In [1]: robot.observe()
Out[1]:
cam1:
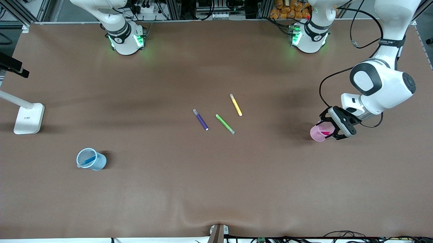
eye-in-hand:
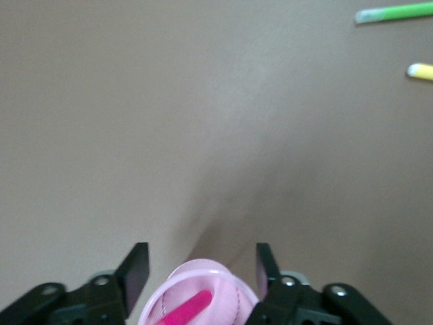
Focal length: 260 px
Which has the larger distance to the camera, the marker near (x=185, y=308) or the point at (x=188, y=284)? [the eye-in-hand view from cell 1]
point at (x=188, y=284)
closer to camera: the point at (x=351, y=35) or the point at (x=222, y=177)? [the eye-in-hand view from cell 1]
point at (x=222, y=177)
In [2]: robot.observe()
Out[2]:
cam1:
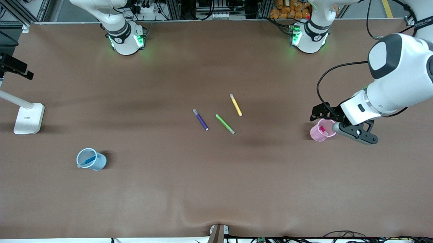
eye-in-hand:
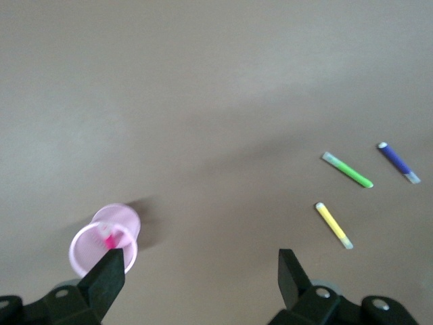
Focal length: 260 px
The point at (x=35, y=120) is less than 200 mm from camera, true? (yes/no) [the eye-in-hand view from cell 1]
no
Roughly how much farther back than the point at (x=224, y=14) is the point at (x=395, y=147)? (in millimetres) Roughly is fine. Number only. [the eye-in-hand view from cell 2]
111
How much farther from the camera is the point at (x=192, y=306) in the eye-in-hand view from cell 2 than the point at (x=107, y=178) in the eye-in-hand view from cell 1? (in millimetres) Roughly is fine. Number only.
225
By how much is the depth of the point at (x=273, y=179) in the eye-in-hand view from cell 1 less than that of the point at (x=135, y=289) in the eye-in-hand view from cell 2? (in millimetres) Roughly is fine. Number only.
181
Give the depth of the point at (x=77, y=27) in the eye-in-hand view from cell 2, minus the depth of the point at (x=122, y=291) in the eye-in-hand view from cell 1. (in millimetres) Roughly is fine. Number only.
290
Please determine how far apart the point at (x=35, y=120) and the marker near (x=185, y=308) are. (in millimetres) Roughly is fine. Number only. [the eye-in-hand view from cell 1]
266
